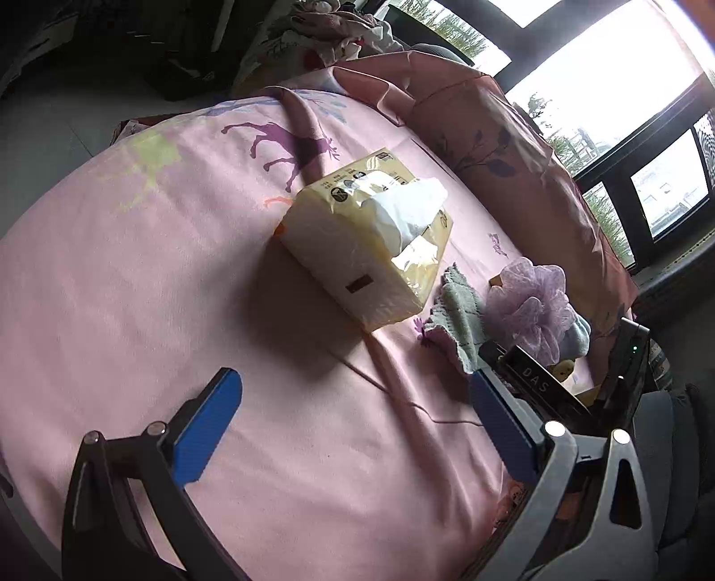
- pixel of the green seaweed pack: green seaweed pack not found
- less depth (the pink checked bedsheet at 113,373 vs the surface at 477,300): pink checked bedsheet not found
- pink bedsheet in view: yep
